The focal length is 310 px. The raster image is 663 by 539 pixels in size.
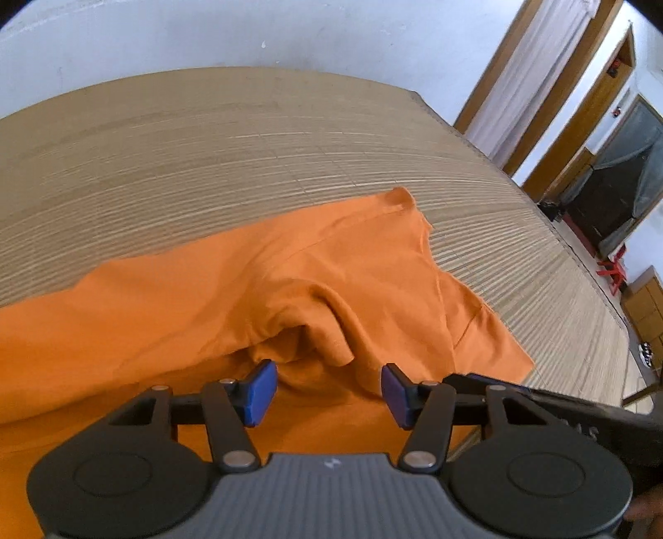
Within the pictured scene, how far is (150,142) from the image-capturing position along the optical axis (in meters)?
0.260

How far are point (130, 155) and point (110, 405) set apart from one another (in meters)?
0.236

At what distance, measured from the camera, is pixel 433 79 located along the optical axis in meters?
0.693

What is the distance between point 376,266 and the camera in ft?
0.762

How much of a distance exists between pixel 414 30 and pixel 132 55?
0.622m

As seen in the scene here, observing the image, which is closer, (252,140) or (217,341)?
(217,341)

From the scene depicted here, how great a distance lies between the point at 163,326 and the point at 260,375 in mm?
86

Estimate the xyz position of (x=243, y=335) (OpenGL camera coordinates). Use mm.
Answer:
(-45, -26, -168)

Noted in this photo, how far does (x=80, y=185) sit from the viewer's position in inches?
8.10

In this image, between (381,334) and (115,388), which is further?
(381,334)

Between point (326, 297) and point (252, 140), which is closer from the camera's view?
point (326, 297)

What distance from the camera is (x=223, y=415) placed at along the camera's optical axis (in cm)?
7.6

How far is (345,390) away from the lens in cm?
17.6

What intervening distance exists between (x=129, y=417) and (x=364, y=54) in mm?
766

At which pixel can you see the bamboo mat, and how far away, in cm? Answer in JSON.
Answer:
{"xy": [248, 137], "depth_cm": 30.3}

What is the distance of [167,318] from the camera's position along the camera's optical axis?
169mm

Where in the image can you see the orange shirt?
(257,290)

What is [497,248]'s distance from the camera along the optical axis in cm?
32.2

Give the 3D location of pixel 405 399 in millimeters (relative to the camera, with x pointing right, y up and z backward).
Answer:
(29, -39, -103)
